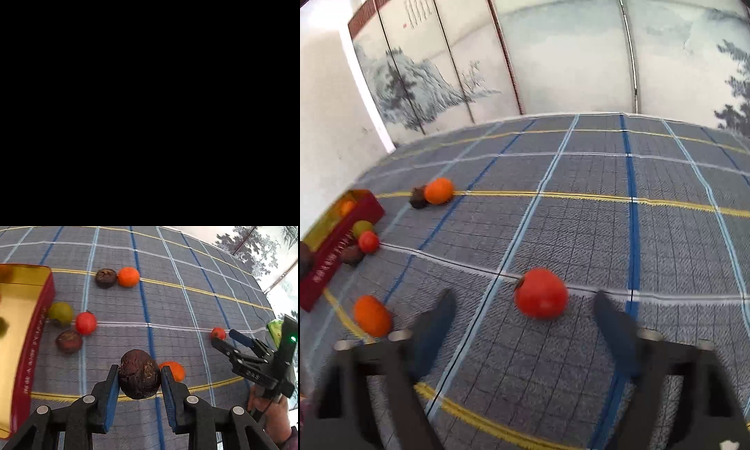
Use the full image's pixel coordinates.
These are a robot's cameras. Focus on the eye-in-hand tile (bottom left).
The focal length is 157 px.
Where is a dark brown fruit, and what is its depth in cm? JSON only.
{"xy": [140, 377], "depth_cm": 10.3}
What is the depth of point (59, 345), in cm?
17.5
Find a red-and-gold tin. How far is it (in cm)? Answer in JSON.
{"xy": [32, 340], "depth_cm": 15.8}
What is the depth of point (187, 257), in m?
0.427
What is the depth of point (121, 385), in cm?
10.7
